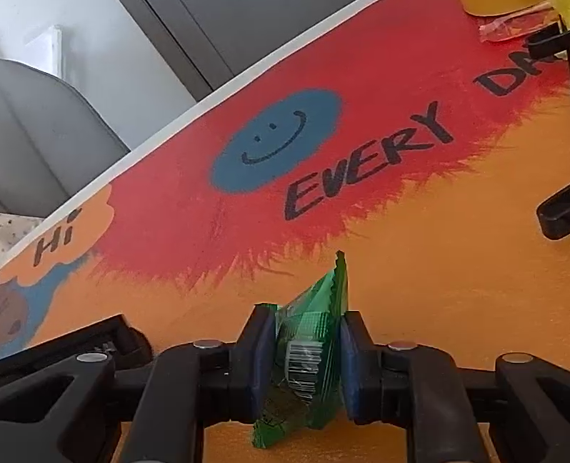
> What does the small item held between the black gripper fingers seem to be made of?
It seems to be made of shiny, crinkled plastic or foil wrapping.
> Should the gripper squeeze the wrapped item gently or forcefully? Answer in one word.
Gently
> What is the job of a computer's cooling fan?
It moves air through the computer to carry heat away from its parts.
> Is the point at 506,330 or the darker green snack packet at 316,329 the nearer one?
the darker green snack packet at 316,329
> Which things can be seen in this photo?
Green wrapped item, black gripper, painted surface, reddish wrapper, grey chair-like shape
